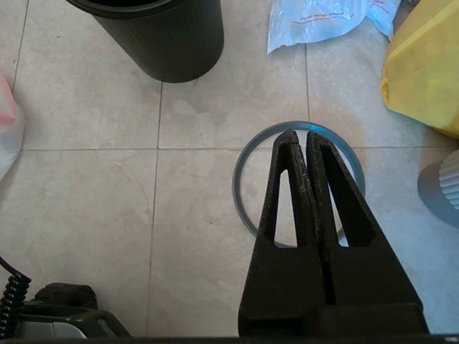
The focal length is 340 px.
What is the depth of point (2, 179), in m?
0.65
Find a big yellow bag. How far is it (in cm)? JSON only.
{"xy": [445, 69], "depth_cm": 54.8}
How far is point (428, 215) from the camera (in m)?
0.67
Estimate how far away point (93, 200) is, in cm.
64.9
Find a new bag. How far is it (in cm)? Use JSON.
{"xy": [329, 1], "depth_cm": 66.7}
